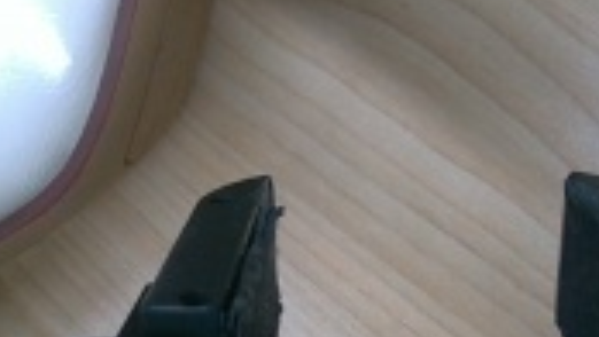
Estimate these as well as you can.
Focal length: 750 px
Guess how far the spot at pixel (x=518, y=283) is from the lens.

172 mm.

In three-dimensional space, how far apart are the spot at pixel (x=197, y=67) and the spot at pixel (x=149, y=183)?

31 mm.

Depth-wise, the spot at pixel (x=197, y=67) or the spot at pixel (x=49, y=63): which comes first?

The spot at pixel (x=49, y=63).

What's the depth to the spot at pixel (x=222, y=22)?

192 mm.

